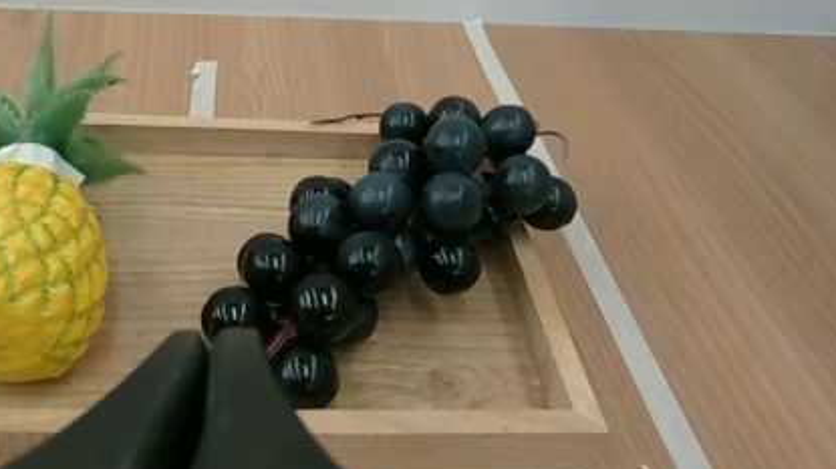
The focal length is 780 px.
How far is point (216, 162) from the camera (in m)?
0.343
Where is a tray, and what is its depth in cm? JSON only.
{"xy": [37, 421], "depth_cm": 21.9}
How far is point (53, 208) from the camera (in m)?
0.234
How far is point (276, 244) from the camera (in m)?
0.252
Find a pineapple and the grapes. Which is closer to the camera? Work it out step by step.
Pineapple: pixel (11, 266), depth ~ 21.4 cm
Grapes: pixel (389, 214), depth ~ 25.3 cm
Comparison: 21.4 < 25.3
Answer: pineapple
